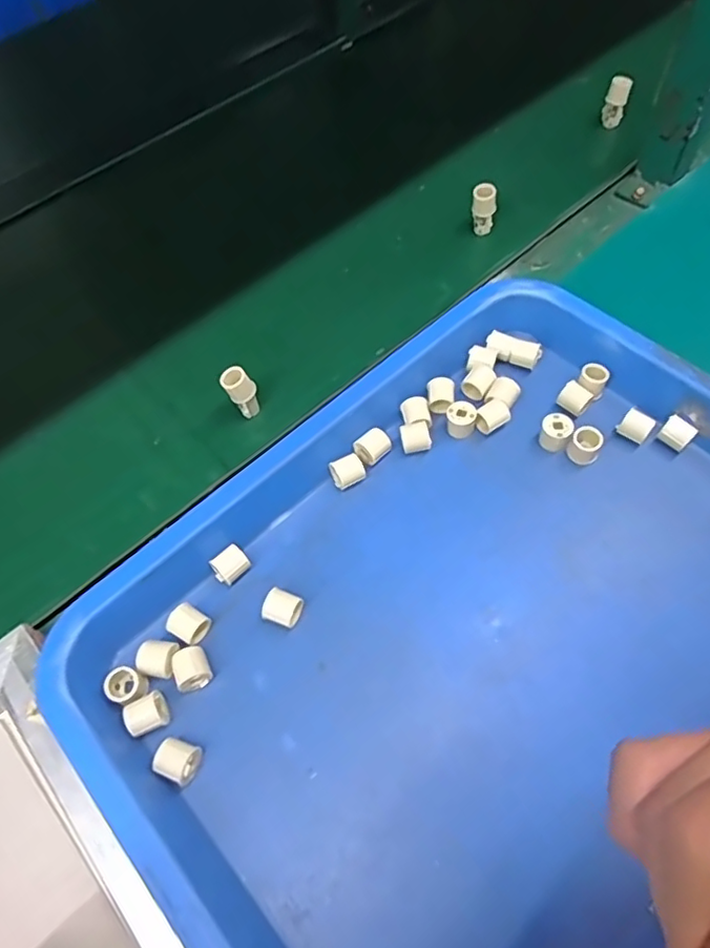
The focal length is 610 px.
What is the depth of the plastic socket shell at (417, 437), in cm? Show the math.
Edge pixels: (411, 423), (418, 453)
True span ≈ 2.1 cm
Span in pixels = √((418 - 411)² + (453 - 423)²) = 31 px
Distance from the camera = focal length × true span / span in pixels = 610 × 2.1 / 31 = 41.3 cm
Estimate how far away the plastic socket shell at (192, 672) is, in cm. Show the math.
Edge pixels: (182, 648), (198, 690)
True span ≈ 2.6 cm
Span in pixels = √((198 - 182)² + (690 - 648)²) = 45 px
Distance from the camera = focal length × true span / span in pixels = 610 × 2.6 / 45 = 35.2 cm
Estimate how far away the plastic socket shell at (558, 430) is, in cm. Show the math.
Edge pixels: (556, 412), (556, 452)
True span ≈ 2.7 cm
Span in pixels = 452 - 412 = 40 px
Distance from the camera = focal length × true span / span in pixels = 610 × 2.7 / 40 = 41.2 cm
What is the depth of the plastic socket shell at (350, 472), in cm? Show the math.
Edge pixels: (332, 479), (363, 464)
True span ≈ 2.3 cm
Span in pixels = √((363 - 332)² + (479 - 464)²) = 34 px
Distance from the camera = focal length × true span / span in pixels = 610 × 2.3 / 34 = 41.3 cm
